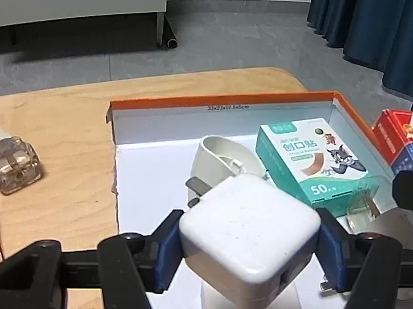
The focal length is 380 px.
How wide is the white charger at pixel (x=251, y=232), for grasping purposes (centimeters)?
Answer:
4cm
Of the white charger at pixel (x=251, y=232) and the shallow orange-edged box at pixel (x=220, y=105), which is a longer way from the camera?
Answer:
the shallow orange-edged box
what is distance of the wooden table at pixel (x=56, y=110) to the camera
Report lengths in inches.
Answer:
15in
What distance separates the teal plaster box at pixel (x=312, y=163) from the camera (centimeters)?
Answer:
30cm
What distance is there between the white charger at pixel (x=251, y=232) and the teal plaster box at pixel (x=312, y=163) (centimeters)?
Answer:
19cm
